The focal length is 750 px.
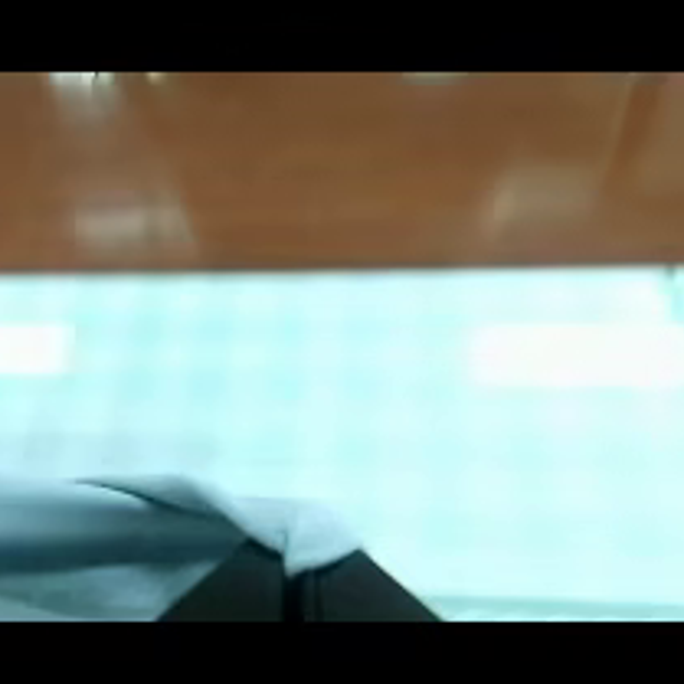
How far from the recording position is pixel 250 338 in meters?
0.79

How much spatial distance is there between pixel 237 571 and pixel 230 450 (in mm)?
574

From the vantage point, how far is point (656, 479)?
67.7cm

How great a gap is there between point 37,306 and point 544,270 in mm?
559

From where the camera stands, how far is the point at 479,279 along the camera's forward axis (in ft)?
2.72

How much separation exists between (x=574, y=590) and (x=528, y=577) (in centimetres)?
3.6

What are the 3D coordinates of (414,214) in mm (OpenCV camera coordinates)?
(78, -140, 843)

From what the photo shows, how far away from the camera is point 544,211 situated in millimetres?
846

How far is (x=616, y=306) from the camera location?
80.1 cm

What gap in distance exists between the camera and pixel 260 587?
142mm

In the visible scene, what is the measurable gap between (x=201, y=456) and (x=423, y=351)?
0.817 ft

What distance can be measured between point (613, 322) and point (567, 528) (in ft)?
0.79

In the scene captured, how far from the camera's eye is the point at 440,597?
0.62 m

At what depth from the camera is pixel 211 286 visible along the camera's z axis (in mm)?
832

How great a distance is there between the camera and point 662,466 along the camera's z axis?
685mm

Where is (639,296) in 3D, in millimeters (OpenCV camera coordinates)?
(307, -46, 806)

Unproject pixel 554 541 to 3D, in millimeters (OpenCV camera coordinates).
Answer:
(180, 170, 643)

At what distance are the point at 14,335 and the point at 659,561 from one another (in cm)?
66.9
